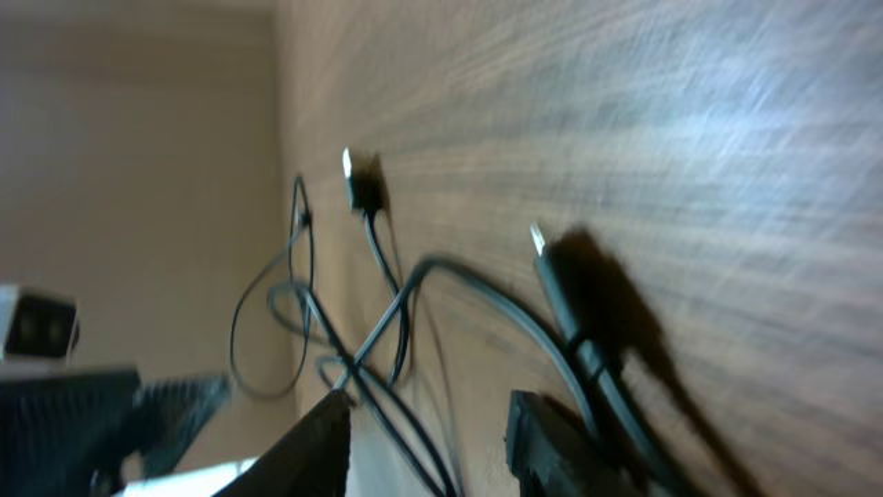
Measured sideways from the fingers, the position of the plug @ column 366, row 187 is 3.1 centimeters left.
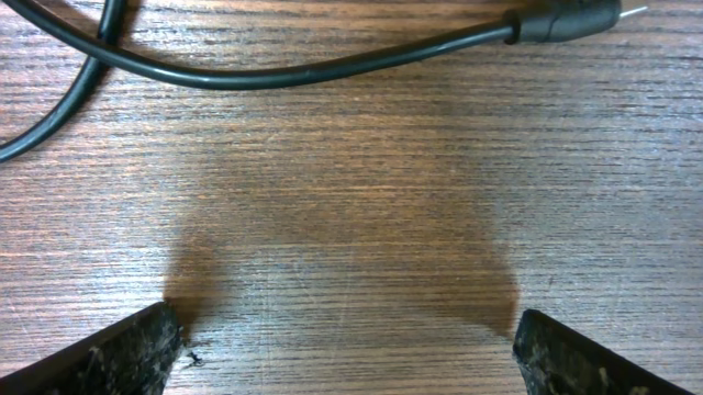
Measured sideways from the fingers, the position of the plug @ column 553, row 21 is 4.0 centimeters right.
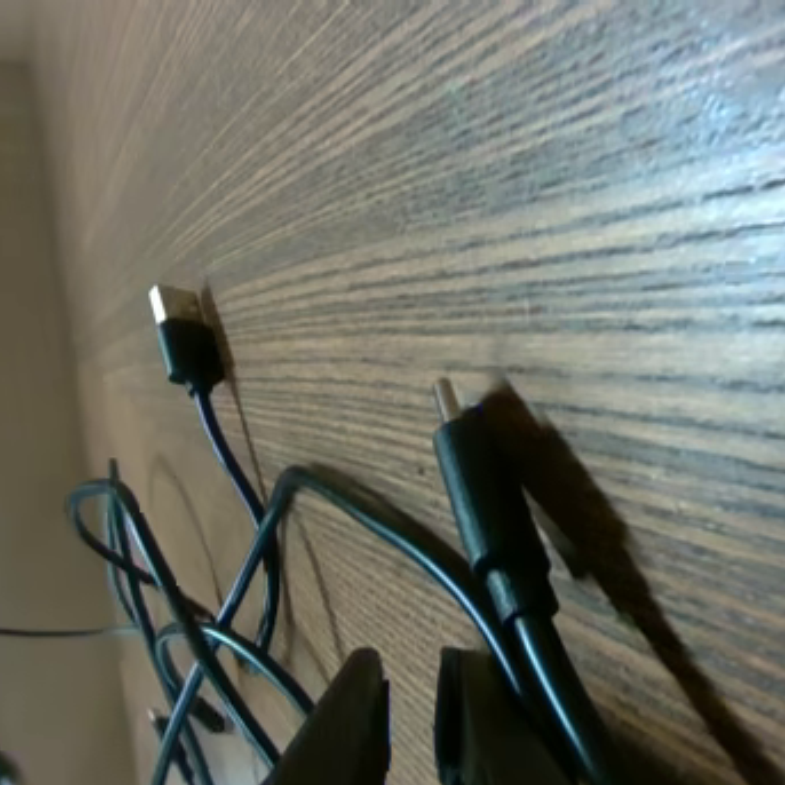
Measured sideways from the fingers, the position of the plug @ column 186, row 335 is 6.1 centimeters left.
